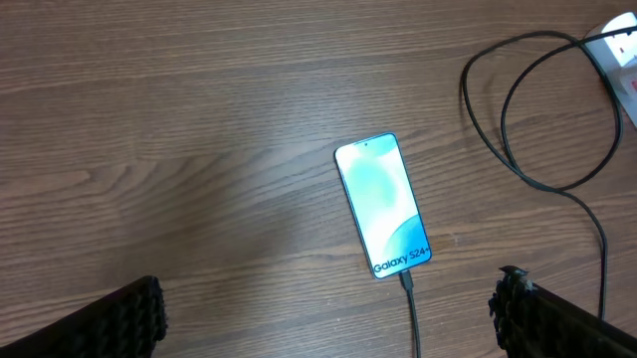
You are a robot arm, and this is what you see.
The phone has a width of 7 centimetres.
Lengthwise, the phone comes in at around 16 centimetres.
